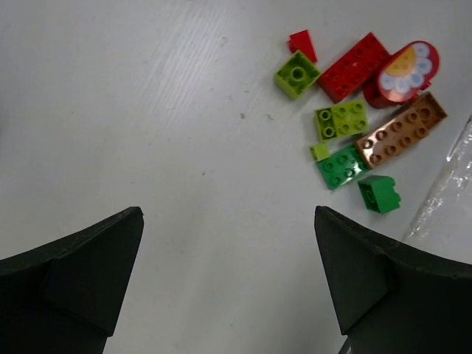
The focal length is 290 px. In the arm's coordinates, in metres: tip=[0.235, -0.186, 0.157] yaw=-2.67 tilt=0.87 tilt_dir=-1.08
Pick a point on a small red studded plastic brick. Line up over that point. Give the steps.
Small red studded plastic brick: at (367, 55)
Spot straight below the gripper: (236, 194)
Error right in the picture ~ 0.126 m
Error up in the picture ~ 0.130 m
Picture right, in the arm's axes = (cos(yaw), sin(yaw)) = (cos(-2.67), sin(-2.67)) = (-0.891, -0.454)
Picture up, in the arm's axes = (-sin(yaw), cos(yaw)) = (0.454, -0.891)
Move = error right * picture right + error up * picture up = 0.126 * (-0.891, -0.454) + 0.130 * (0.454, -0.891) = (-0.053, -0.173) m
Goal = tip + move = (0.235, -0.186) + (-0.053, -0.173) = (0.182, -0.359) m
Length of the move = sqrt((-0.053)**2 + (-0.173)**2) = 0.181 m
Lined up before the move (within 0.02 m)? 0.181 >= 0.02, so no
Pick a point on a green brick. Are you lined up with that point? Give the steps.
Green brick: at (299, 74)
Spot straight below the gripper: (236, 194)
Error right in the picture ~ 0.062 m
Error up in the picture ~ 0.114 m
Picture right, in the arm's axes = (cos(yaw), sin(yaw)) = (cos(-2.67), sin(-2.67)) = (-0.891, -0.454)
Picture up, in the arm's axes = (-sin(yaw), cos(yaw)) = (0.454, -0.891)
Move = error right * picture right + error up * picture up = 0.062 * (-0.891, -0.454) + 0.114 * (0.454, -0.891) = (-0.003, -0.130) m
Goal = tip + move = (0.235, -0.186) + (-0.003, -0.130) = (0.232, -0.316) m
Length of the move = sqrt((-0.003)**2 + (-0.130)**2) = 0.130 m
Lined up (within 0.02 m)? 0.130 >= 0.02, so no
